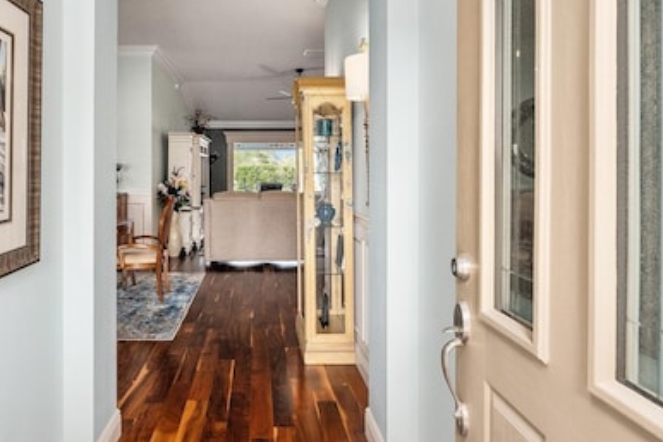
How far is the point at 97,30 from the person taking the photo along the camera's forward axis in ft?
6.64

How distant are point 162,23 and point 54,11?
3.89 meters

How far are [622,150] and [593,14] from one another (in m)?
0.19

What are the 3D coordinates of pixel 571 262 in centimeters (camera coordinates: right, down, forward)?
(35, 6, 88)

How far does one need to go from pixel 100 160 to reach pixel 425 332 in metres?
1.40

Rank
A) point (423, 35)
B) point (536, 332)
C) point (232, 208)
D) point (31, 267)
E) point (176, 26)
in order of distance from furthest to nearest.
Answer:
point (232, 208) > point (176, 26) > point (423, 35) > point (31, 267) > point (536, 332)

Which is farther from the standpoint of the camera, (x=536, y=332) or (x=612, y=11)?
(x=536, y=332)

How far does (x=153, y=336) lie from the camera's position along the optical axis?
3.95m

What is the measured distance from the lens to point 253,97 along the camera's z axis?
959 centimetres

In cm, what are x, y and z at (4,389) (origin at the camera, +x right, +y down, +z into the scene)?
(-99, 51, 160)

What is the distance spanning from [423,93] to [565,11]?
1232 mm

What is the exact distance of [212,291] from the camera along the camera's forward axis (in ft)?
18.1

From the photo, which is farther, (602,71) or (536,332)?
(536,332)

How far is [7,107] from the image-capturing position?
4.85 feet

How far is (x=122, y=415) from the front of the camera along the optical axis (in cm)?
271

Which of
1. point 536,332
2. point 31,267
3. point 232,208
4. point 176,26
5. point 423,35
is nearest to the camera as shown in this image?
point 536,332

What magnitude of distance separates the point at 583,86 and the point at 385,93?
1.38m

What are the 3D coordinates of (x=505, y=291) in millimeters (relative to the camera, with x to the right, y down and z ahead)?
(325, 130, 1132)

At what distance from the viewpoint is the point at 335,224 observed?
362 cm

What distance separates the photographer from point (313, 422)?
2769mm

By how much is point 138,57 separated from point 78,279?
5172 mm

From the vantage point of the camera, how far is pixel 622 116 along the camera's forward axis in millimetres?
813

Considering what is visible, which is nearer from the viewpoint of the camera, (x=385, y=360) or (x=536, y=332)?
(x=536, y=332)
